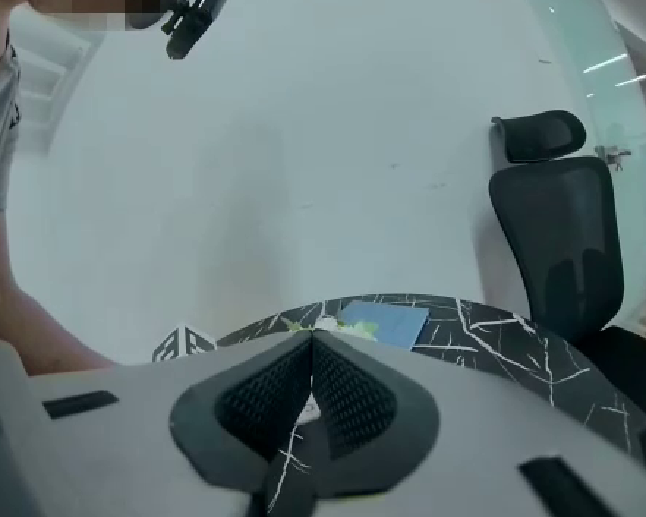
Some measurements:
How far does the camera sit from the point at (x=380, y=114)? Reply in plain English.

53.9 cm or so.

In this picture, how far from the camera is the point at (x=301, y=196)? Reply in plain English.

It's roughly 61.1 cm from the lens.

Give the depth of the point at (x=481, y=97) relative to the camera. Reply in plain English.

Maybe 50.6 cm.

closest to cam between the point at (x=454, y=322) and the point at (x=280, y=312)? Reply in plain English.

It looks like the point at (x=454, y=322) is nearer.

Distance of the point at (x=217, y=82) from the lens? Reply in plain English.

Roughly 51.0 cm from the viewpoint.

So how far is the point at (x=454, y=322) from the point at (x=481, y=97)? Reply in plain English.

Estimated: 68.4 cm.

